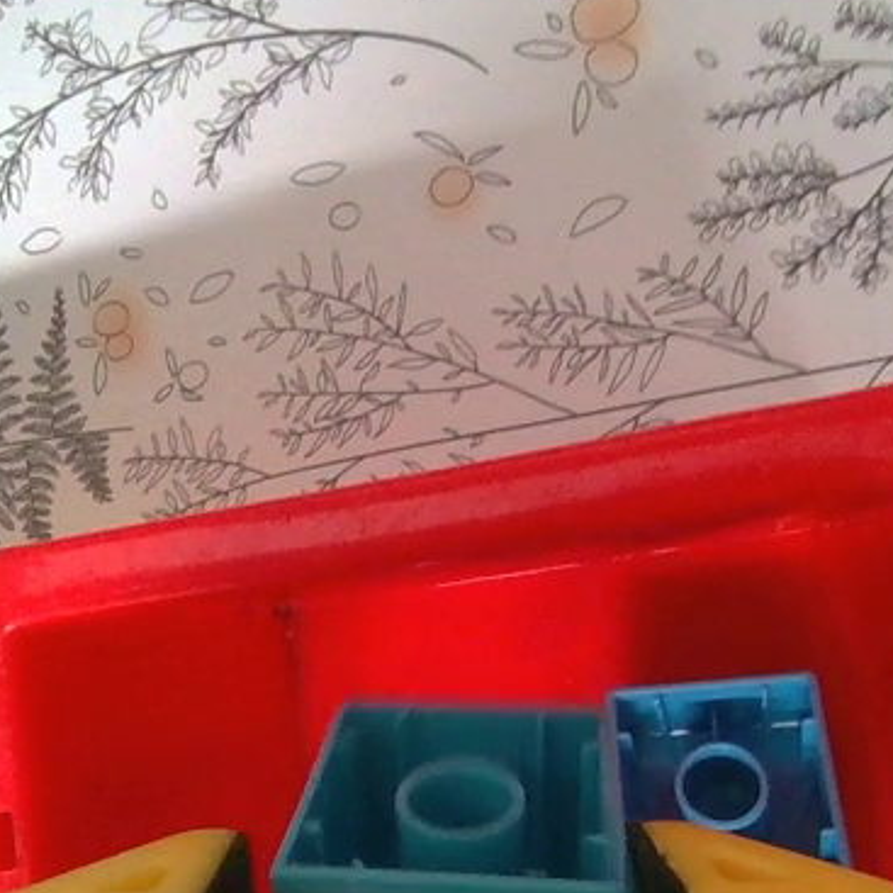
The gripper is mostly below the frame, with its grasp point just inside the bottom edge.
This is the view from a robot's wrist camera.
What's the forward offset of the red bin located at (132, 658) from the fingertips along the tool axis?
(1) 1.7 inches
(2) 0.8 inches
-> 1
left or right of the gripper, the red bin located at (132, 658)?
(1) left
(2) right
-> 1
